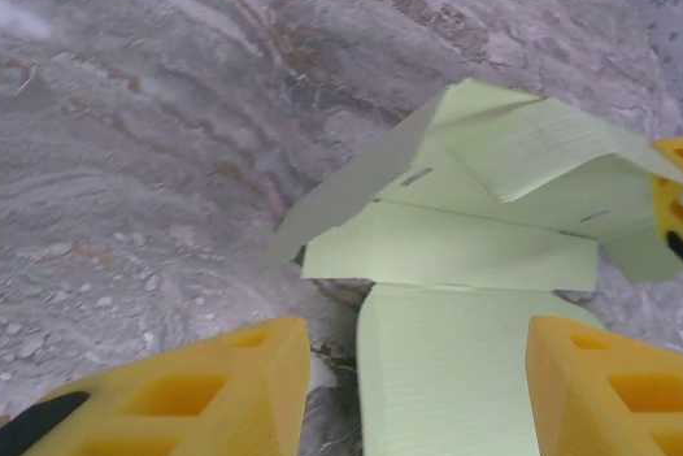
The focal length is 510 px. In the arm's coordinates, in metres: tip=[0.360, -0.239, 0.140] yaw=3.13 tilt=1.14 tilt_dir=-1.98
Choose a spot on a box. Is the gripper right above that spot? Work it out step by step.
Box: at (482, 217)
Where the gripper would land: (187, 399)
Gap right in the picture: about 0.148 m
Gap up in the picture: about 0.109 m
Picture right, in the arm's axes = (cos(yaw), sin(yaw)) = (cos(3.13), sin(3.13)) = (-1.000, 0.012)
Picture up, in the arm's axes = (-sin(yaw), cos(yaw)) = (-0.012, -1.000)
Move = gap right * picture right + gap up * picture up = 0.148 * (-1.000, 0.012) + 0.109 * (-0.012, -1.000) = (-0.149, -0.107) m
Target = tip + move = (0.360, -0.239) + (-0.149, -0.107) = (0.211, -0.346) m
Distance to move = sqrt((-0.149)^2 + (-0.107)^2) = 0.183 m
Lined up (within 0.02 m)? 0.183 >= 0.02, so no
